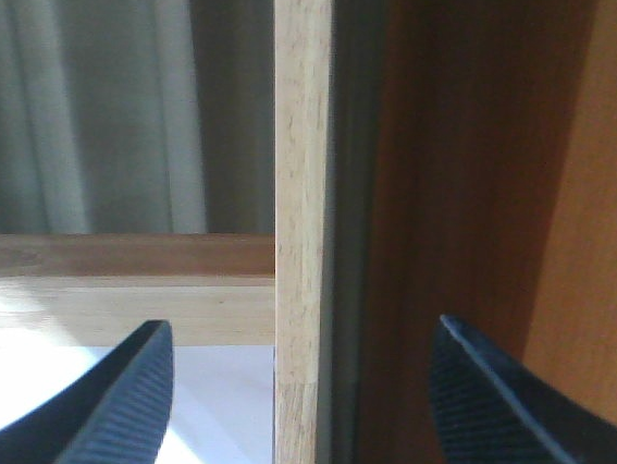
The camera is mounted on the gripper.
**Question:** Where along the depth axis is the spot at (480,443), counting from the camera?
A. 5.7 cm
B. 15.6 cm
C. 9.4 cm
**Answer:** C.

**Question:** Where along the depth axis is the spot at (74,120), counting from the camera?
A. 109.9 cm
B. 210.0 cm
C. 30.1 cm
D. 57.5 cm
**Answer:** D.

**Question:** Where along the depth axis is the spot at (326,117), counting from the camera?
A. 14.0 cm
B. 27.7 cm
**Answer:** A.

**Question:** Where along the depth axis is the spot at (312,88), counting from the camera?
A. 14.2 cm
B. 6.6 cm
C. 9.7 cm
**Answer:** A.

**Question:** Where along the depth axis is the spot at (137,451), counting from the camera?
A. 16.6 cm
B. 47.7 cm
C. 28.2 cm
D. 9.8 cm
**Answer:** D.

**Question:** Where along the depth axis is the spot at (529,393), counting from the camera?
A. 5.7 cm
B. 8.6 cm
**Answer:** B.

